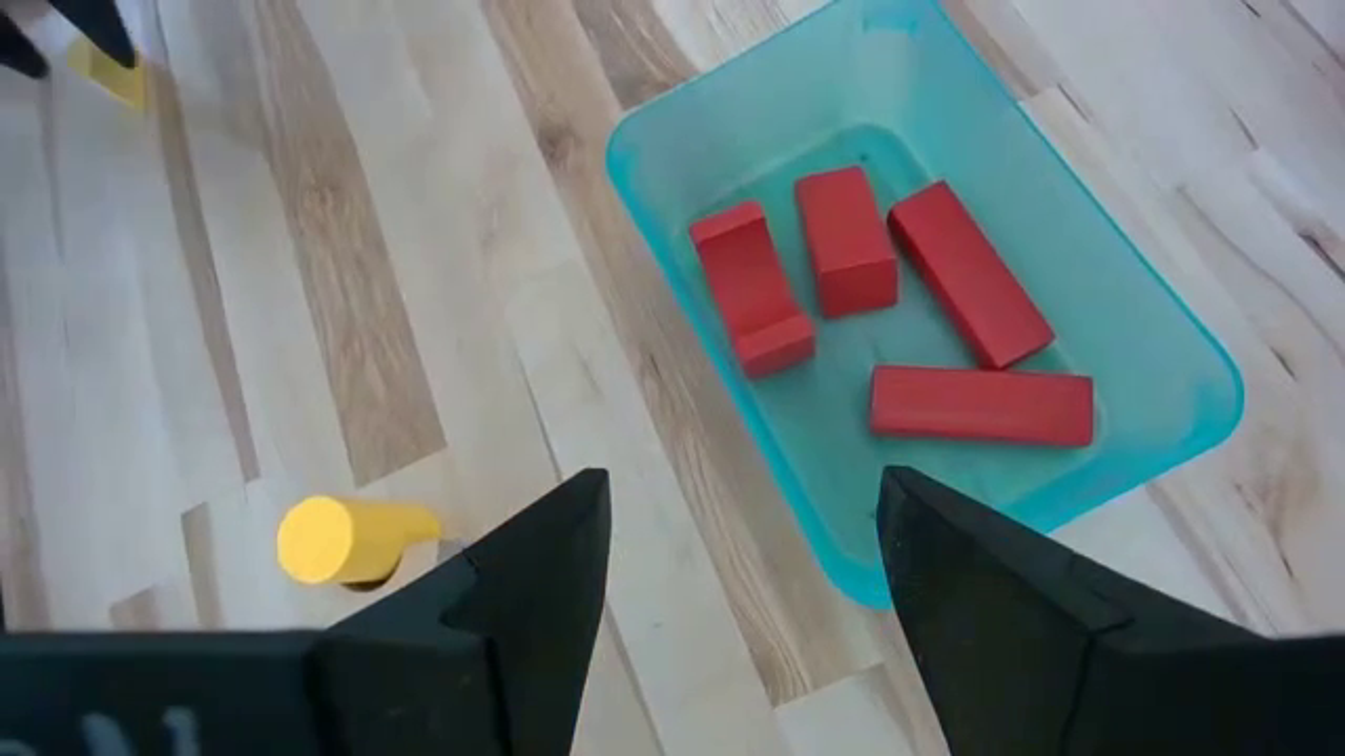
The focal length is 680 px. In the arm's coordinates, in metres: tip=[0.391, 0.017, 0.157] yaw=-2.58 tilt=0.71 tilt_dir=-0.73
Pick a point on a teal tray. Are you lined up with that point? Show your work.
Teal tray: at (841, 442)
Where the gripper would land, going straight down: (808, 556)
Offset right in the image ≈ 0.015 m
Offset up in the image ≈ 0.044 m
Image right, in the arm's axes = (cos(yaw), sin(yaw)) = (cos(-2.58), sin(-2.58)) = (-0.846, -0.533)
Image up, in the arm's axes = (-sin(yaw), cos(yaw)) = (0.533, -0.846)
Move = offset right · image right + offset up · image up = 0.015 · (-0.846, -0.533) + 0.044 · (0.533, -0.846) = (0.011, -0.045) m
New position = tip + move = (0.391, 0.017) + (0.011, -0.045) = (0.402, -0.028) m
Length of the move = √(0.011² + (-0.045)²) = 0.046 m
Lined up (within 0.02 m)? 0.046 ≥ 0.02, so no
